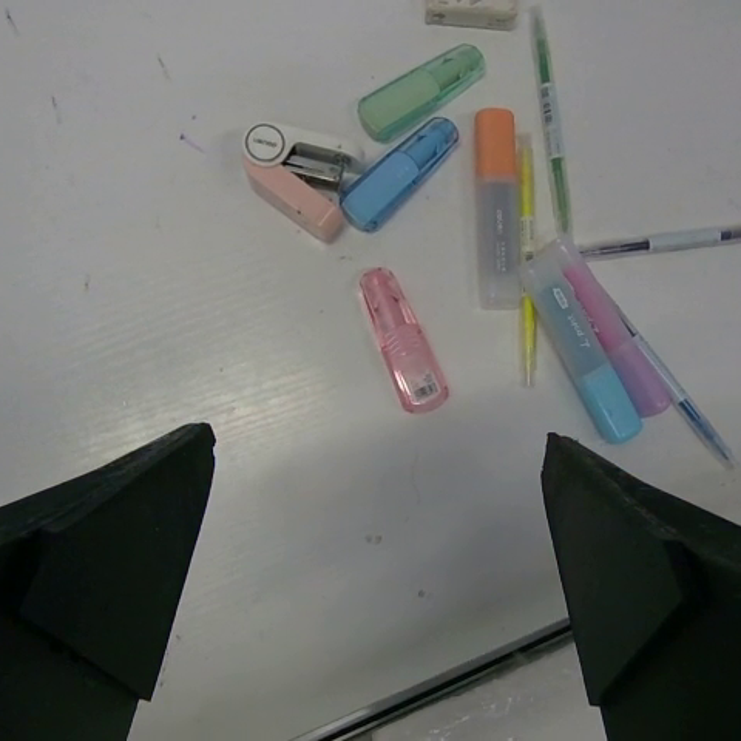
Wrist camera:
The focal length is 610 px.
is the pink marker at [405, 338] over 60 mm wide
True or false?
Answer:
False
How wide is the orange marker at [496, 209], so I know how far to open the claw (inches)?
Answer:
1.0 in
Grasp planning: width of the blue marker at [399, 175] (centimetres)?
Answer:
2.5 cm
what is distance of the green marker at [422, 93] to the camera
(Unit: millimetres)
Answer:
352 mm
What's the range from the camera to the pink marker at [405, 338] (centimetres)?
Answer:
33.7 cm
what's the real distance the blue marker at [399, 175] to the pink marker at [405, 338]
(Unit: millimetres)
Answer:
94 mm
